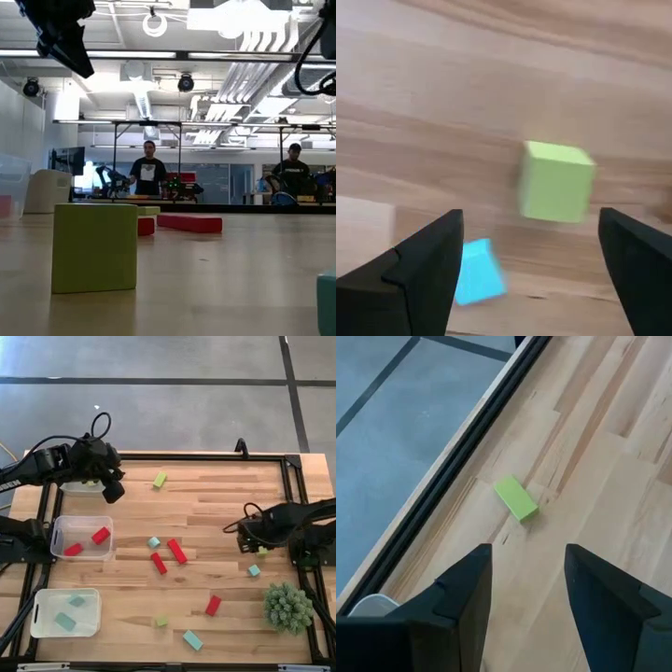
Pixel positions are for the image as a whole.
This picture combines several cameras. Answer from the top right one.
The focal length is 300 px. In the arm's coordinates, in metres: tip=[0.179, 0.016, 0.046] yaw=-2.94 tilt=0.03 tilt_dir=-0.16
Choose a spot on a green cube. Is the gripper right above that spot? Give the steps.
Green cube: pixel (556, 180)
Going straight down, the gripper lands at: (531, 186)
Offset right in the picture ~ 0.012 m
Offset up in the picture ~ 0.004 m
Picture right, in the arm's axes = (cos(yaw), sin(yaw)) = (cos(-2.94), sin(-2.94)) = (-0.980, -0.200)
Picture up, in the arm's axes = (-sin(yaw), cos(yaw)) = (0.200, -0.980)
Move = offset right * picture right + offset up * picture up = 0.012 * (-0.980, -0.200) + 0.004 * (0.200, -0.980) = (-0.011, -0.006) m
Goal = tip + move = (0.179, 0.016) + (-0.011, -0.006) = (0.168, 0.010) m
Length of the move = sqrt((-0.011)**2 + (-0.006)**2) = 0.013 m
Lined up (within 0.02 m)? 0.013 < 0.02, so yes
